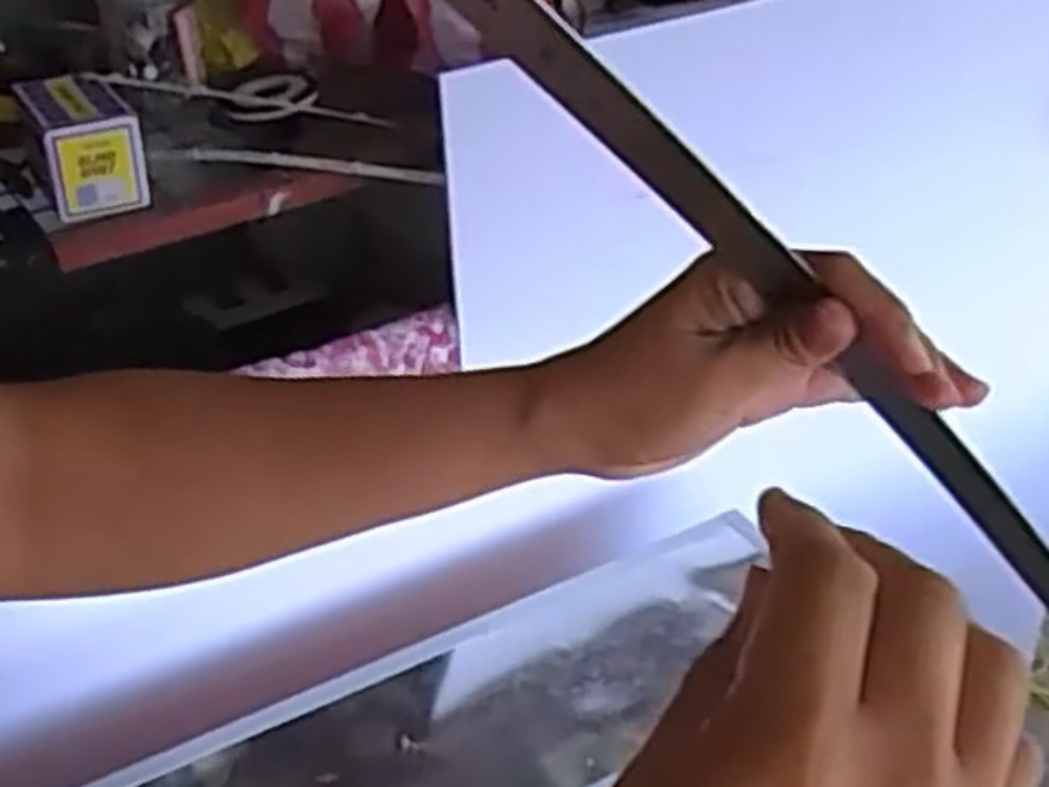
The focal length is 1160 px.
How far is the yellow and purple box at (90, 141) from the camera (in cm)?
100.0
